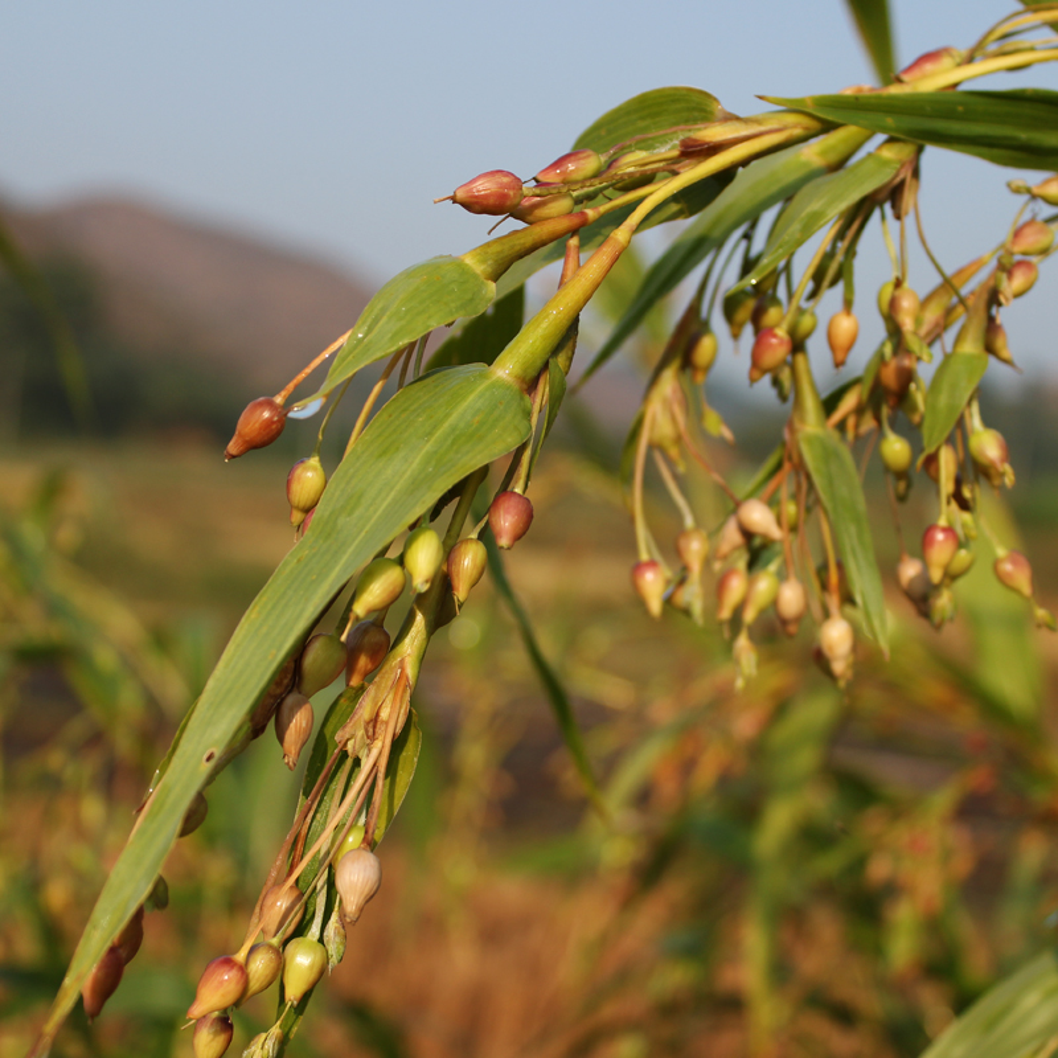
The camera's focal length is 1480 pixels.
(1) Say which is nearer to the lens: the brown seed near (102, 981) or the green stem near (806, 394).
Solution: the brown seed
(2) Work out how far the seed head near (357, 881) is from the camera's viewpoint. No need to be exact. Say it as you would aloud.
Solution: eight inches
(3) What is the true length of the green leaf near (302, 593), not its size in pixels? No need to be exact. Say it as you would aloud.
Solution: four inches
